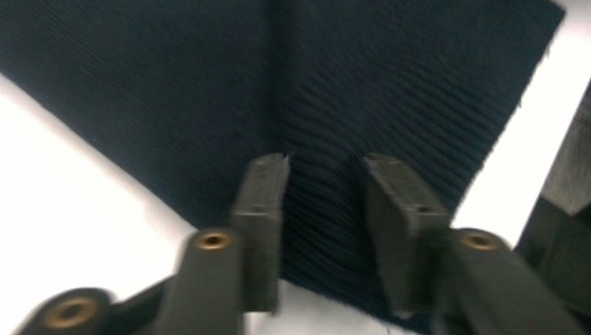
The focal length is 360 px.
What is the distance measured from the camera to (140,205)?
0.13 metres

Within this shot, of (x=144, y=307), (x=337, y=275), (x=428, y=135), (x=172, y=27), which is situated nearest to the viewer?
(x=144, y=307)

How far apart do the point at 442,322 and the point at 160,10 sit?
0.16 metres

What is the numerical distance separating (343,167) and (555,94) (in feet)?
0.48

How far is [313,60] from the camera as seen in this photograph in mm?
133

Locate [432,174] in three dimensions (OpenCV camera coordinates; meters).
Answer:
(0.043, 0.002, 0.115)

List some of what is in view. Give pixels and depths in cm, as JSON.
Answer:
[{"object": "cloth", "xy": [268, 64], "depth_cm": 14.1}]

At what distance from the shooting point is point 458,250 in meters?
0.07

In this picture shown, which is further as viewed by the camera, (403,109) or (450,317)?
(403,109)

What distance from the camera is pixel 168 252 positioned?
0.418ft

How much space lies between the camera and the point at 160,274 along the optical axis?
125mm

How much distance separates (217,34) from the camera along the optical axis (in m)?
0.15

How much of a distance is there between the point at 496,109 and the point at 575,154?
897 millimetres

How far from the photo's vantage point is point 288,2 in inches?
6.14

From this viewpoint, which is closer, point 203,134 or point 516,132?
point 203,134

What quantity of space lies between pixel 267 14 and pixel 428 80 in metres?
0.08

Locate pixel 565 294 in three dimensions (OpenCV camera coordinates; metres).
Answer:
(0.178, 0.083, 0.241)

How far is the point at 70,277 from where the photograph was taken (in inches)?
4.75
